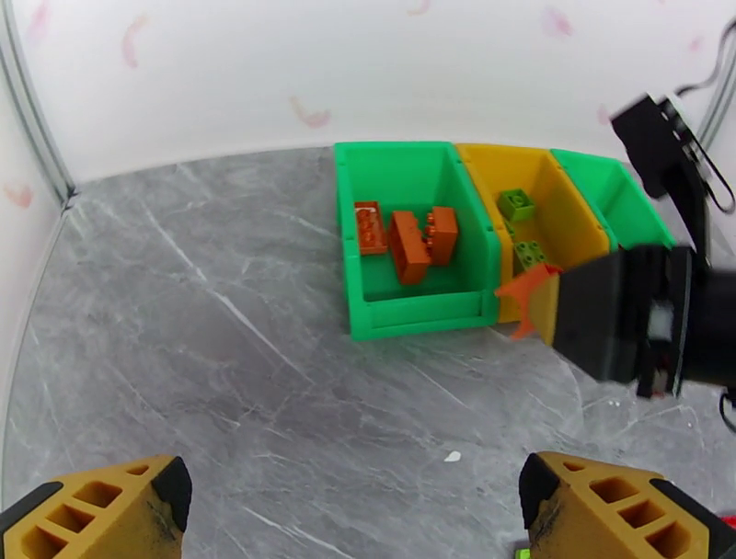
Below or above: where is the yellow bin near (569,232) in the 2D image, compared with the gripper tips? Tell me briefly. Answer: The yellow bin near (569,232) appears above the gripper tips in the 2D image.
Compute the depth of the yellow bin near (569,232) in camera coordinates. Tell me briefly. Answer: 35 cm or so.
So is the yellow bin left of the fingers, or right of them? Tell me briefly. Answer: From what I can see, right.
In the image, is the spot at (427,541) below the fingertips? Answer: Yes.
